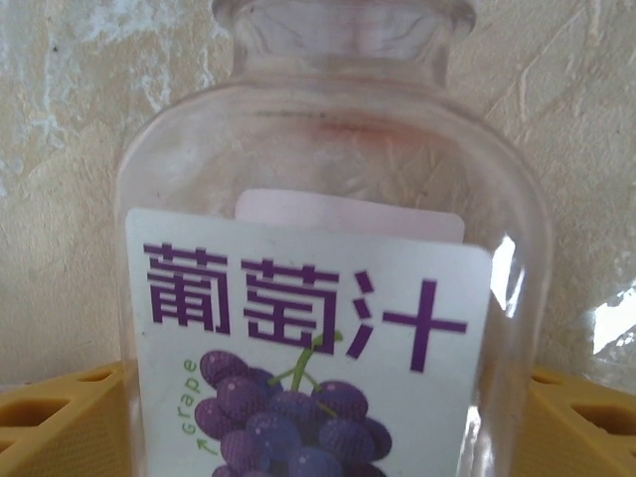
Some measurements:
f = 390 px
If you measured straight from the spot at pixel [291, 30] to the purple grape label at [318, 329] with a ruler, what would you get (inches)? 2.5
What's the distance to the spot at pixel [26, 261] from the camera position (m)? 0.122
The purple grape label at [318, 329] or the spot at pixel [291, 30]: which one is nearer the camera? purple grape label at [318, 329]
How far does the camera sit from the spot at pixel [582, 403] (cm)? 7.0
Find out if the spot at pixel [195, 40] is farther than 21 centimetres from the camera No.
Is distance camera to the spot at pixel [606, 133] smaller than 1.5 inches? No.
